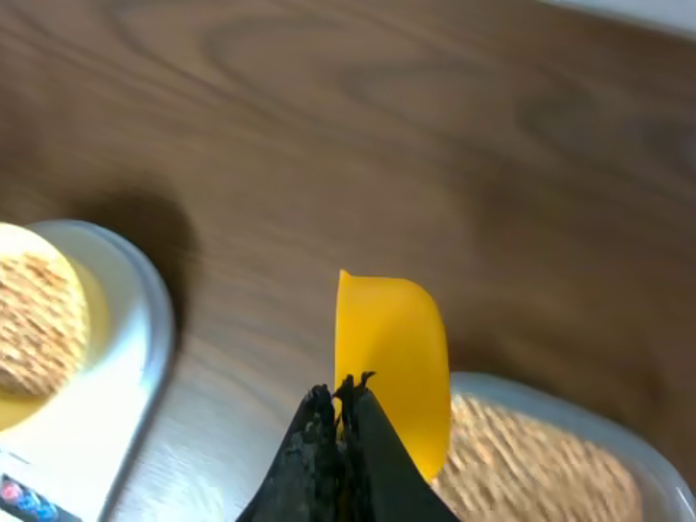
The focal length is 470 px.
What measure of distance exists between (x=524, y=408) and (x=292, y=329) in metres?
0.154

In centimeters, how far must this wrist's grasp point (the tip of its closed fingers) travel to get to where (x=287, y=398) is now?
23.7

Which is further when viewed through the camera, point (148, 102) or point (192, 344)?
point (148, 102)

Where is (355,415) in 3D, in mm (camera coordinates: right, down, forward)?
(1, 26, 80)

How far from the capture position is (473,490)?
10.08 inches

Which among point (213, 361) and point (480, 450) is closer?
point (480, 450)

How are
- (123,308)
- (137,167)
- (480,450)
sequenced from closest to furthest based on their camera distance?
(480,450), (123,308), (137,167)

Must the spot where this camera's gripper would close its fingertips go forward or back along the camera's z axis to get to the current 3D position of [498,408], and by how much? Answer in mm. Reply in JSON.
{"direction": "forward", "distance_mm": 156}

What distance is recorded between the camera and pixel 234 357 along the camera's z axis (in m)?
0.326

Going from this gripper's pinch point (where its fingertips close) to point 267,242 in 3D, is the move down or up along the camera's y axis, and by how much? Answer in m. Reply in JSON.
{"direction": "up", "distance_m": 0.047}

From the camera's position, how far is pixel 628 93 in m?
0.342

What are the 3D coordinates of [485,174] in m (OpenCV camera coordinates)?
(0.096, -0.061, 0.337)

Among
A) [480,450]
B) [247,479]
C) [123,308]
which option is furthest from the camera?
[247,479]

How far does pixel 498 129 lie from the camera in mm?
340

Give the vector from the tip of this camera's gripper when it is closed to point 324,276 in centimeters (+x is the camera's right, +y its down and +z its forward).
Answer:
(-1.2, -2.4, 23.6)

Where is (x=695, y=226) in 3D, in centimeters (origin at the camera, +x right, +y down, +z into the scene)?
(23.6, -2.3, 33.0)

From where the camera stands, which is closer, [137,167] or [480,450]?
[480,450]

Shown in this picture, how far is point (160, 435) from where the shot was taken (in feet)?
1.054

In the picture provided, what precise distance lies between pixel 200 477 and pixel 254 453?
0.041 metres

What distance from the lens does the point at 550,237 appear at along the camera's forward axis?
331 mm

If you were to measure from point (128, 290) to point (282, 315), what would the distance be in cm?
10.2

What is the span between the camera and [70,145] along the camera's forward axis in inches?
13.67

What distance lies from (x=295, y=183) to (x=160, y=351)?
14.8 centimetres

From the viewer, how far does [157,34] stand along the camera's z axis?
35.5cm

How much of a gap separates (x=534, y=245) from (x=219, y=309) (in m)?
0.223

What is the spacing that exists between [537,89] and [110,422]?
37.3 cm

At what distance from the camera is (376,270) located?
0.330 meters
